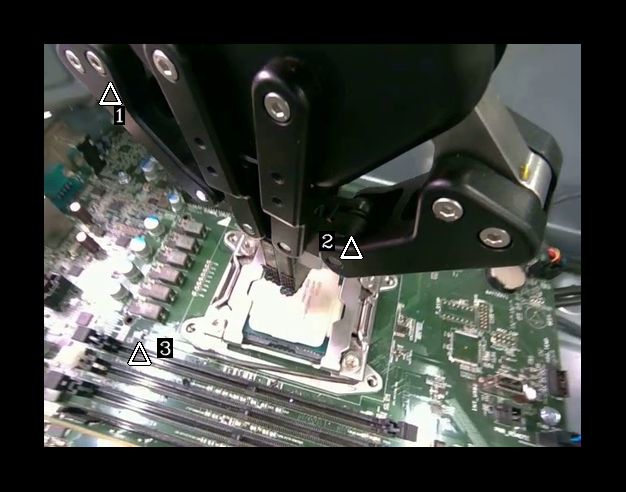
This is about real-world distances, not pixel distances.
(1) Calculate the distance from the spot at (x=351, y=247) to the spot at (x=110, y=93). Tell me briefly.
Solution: 77 millimeters or so.
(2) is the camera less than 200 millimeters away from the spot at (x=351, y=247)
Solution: yes
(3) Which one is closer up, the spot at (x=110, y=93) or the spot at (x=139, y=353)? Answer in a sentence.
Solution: That's the spot at (x=110, y=93).
